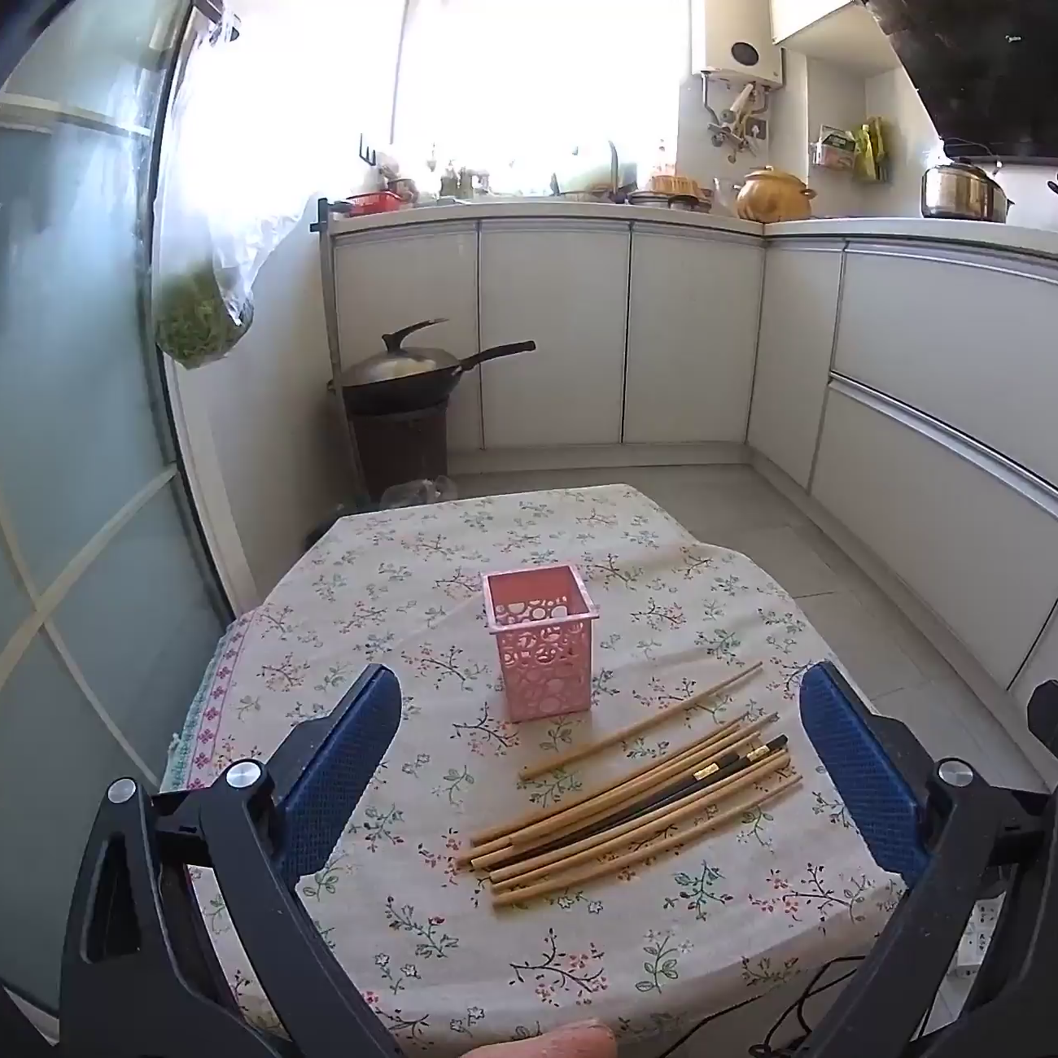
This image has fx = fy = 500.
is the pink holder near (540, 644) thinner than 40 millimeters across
no
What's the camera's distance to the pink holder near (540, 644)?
13.8 inches
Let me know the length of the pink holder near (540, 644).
4.8 inches
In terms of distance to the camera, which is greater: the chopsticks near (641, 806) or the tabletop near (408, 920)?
the chopsticks
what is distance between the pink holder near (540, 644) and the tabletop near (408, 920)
8.6 inches
